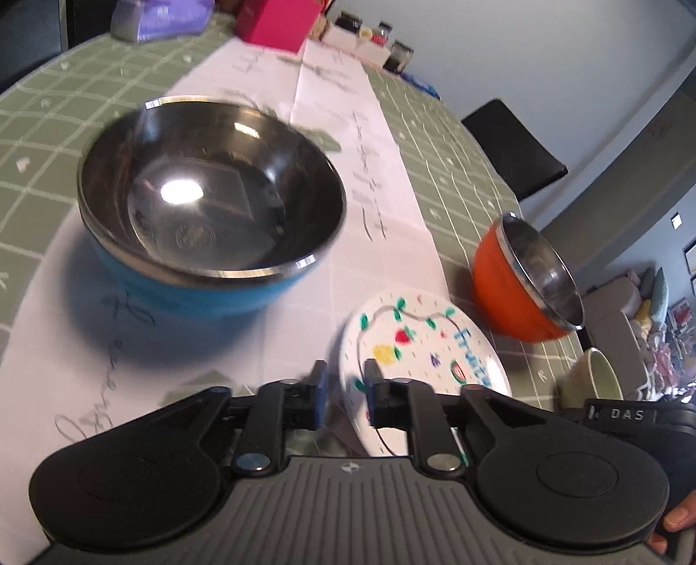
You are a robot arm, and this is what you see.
Between the point at (273, 50) and the point at (499, 242), the object deeper in the scene is the point at (273, 50).
The camera depth at the point at (397, 70) is 774 millimeters.
The camera depth at the point at (473, 253) is 343 millimeters.
The depth of the point at (339, 167) exceeds that of the point at (114, 327) by 177 millimeters.
The z-distance from the camera to the point at (613, 311) is 1859 millimeters.
The distance separating the point at (273, 50) and the point at (397, 70) is roughly 460 millimeters.
